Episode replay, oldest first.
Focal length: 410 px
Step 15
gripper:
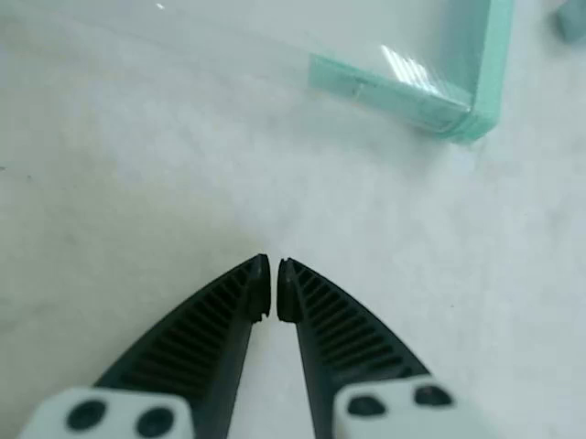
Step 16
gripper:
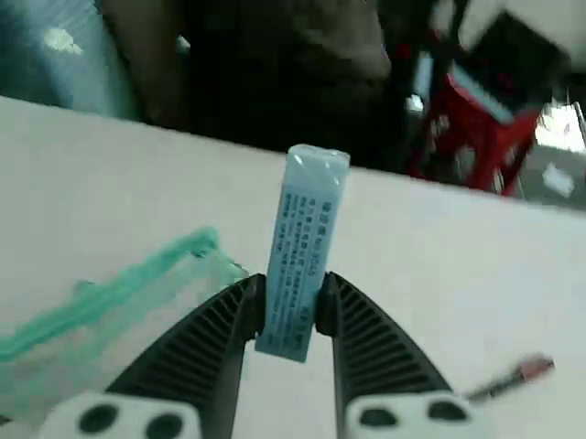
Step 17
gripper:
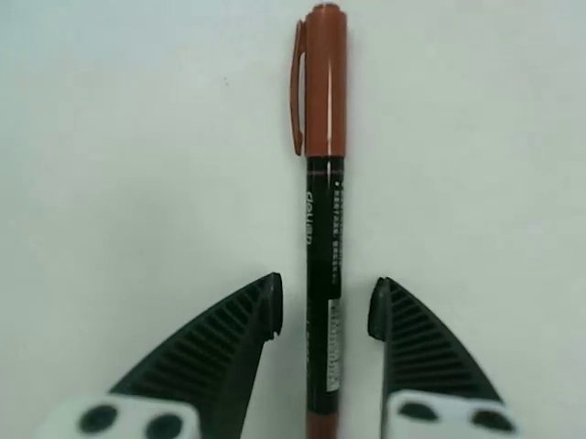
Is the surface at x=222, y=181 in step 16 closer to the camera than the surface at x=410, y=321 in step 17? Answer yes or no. No
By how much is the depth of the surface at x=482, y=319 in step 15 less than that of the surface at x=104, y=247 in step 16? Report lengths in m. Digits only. 0.256
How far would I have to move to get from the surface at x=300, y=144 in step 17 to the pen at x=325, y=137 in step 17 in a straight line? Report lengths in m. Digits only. 0.013
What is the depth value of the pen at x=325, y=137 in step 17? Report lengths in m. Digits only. 0.131
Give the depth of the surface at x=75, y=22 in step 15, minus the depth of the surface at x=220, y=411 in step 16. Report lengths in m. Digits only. 0.089
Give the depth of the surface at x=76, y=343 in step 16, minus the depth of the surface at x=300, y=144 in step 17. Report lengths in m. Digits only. 0.239
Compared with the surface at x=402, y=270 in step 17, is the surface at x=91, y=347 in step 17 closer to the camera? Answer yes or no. No
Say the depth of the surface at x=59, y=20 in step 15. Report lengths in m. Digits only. 0.173
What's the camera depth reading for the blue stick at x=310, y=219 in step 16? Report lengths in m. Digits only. 0.128
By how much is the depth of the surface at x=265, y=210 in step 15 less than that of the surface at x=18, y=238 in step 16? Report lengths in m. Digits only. 0.265
